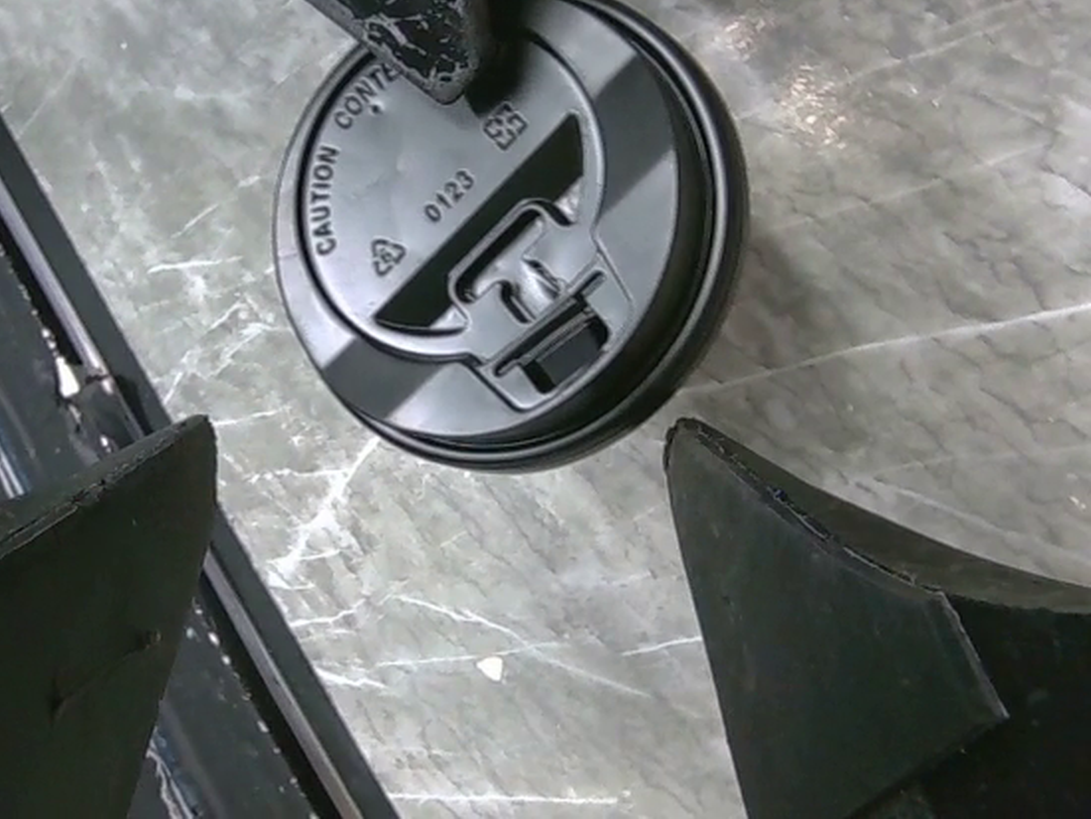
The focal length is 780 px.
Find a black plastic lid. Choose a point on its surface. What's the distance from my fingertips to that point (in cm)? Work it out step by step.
Where the fingertips would meet: pixel (443, 435), depth ≈ 14.9 cm
Black plastic lid: pixel (506, 262), depth ≈ 13.1 cm
Forward = object depth - fingertip depth = 13.1 - 14.9 = -1.8 cm
Right of the fingertips ≈ 1.1 cm
Down from the fingertips ≈ -3.1 cm
Straight-line distance = sqrt(forward^2 + right^2 + down^2) = sqrt((-1.8)^2 + 1.1^2 + (-3.1)^2) = 3.7 cm
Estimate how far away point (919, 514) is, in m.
0.213
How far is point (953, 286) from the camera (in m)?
0.207
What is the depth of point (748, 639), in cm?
10.9
